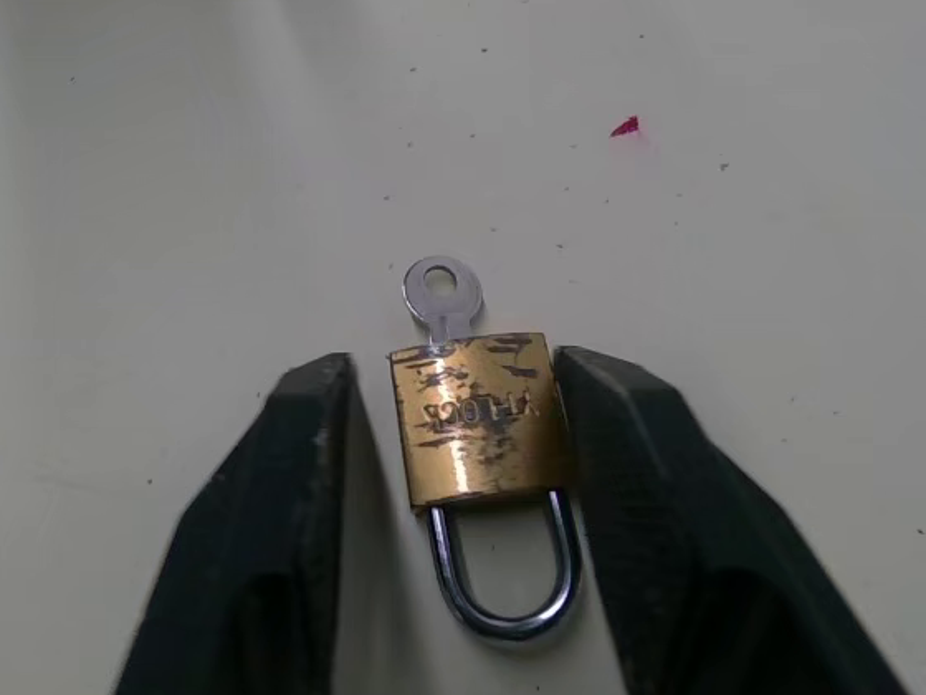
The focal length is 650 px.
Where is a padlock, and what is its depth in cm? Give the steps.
Pixel: (480, 407)
Edges: (460, 263), (514, 639)
Size in the image = √((514 − 460)² + (639 − 263)²) = 380 px
Actual size ≈ 5.7 cm
Depth = focal length × actual size / size in the image = 650 × 5.7 / 380 = 9.8 cm
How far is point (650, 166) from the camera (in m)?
0.12
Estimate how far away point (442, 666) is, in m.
0.09
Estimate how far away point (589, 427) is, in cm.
8.1
